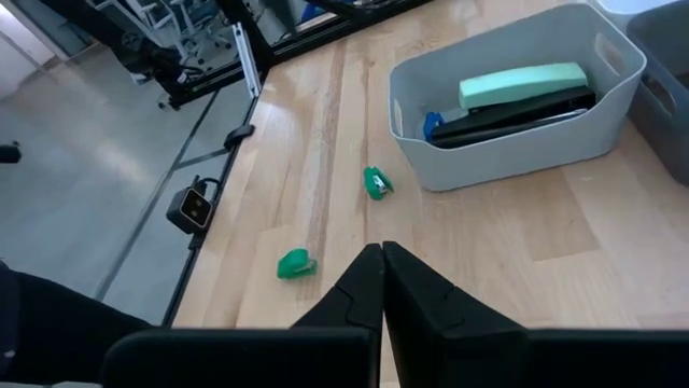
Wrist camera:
Of the spot at x=122, y=189 and the spot at x=580, y=165, the camera is farther from the spot at x=122, y=189.
The distance between the lens and the spot at x=5, y=216 is 334 cm.
Along the camera's viewing axis, the spot at x=273, y=83 is 70 cm out.
Taking depth into account, the spot at x=510, y=222 and the spot at x=580, y=165 are 8 cm apart.
The range from the camera to the spot at x=510, y=222 is 30 cm.
